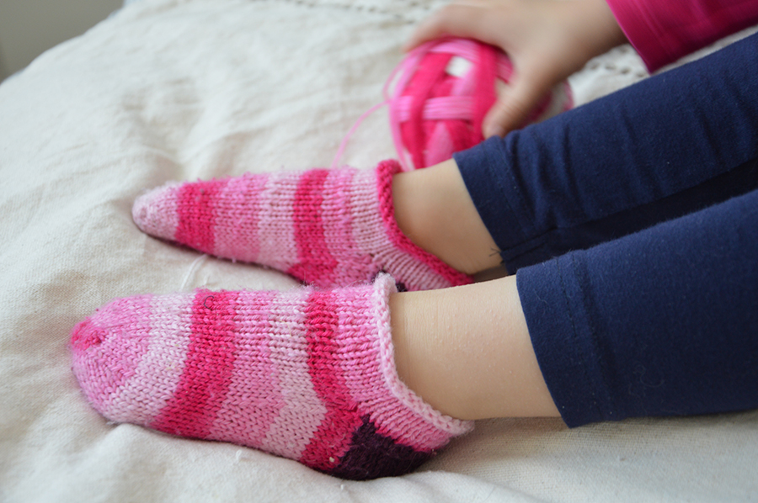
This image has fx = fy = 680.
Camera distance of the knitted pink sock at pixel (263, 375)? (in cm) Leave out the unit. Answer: 27.1
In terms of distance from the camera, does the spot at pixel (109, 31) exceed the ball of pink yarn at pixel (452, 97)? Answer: yep
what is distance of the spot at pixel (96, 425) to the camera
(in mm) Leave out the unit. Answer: 263
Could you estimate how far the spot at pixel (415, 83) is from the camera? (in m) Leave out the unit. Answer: 0.354
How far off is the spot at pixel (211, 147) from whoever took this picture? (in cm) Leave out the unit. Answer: 37.7
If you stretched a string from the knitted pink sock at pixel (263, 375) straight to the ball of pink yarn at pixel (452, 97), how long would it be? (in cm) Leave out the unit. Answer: 16.5
